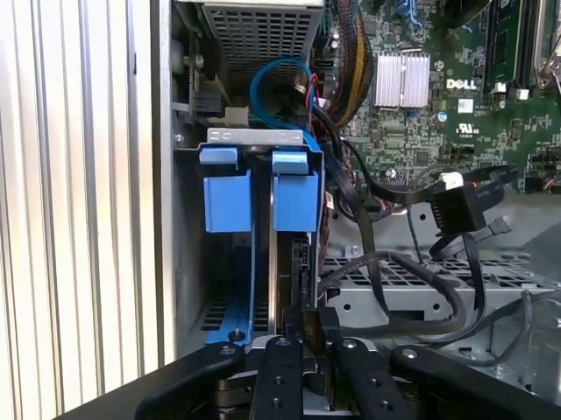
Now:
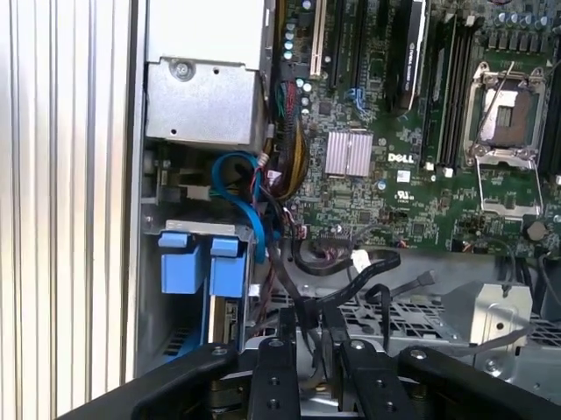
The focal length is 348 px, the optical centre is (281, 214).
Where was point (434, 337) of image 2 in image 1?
[535, 286]
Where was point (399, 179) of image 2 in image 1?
[460, 110]
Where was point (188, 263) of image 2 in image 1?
[241, 188]
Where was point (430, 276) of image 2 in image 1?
[504, 223]
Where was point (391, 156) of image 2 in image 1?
[450, 82]
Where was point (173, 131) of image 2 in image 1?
out of view
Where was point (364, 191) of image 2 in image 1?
[420, 126]
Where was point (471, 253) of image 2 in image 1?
[547, 194]
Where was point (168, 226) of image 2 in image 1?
[211, 136]
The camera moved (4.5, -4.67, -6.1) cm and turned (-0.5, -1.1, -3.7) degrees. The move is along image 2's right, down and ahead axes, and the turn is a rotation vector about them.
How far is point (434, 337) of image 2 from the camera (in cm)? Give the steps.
Same point in image 1: (535, 286)
Lens distortion: small
Corrected for the turn = (535, 286) rotated by (0.5, 1.1, 3.7) degrees = (540, 300)
Parallax in x = 540 - 434 = 106 px
Pixels from centre = 540 - 281 = 259 px
Depth = (focal length * move right - pixels from centre * move ahead) / parallax = (348 * 4.5 - 259 * (-6.1)) / 106 = (1566 - (-1579.9)) / 106 = 3145.9 / 106 = 29.7 cm
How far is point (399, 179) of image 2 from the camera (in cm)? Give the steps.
Same point in image 1: (460, 110)
Lens distortion: small
Corrected for the turn = (460, 110) rotated by (0.5, 1.1, 3.7) degrees = (476, 118)
Parallax in x = 476 - 399 = 77 px
Pixels from centre = 476 - 281 = 195 px
Depth = (focal length * move right - pixels from centre * move ahead) / parallax = (348 * 4.5 - 195 * (-6.1)) / 77 = (1566 - (-1189.5)) / 77 = 2755.5 / 77 = 35.8 cm
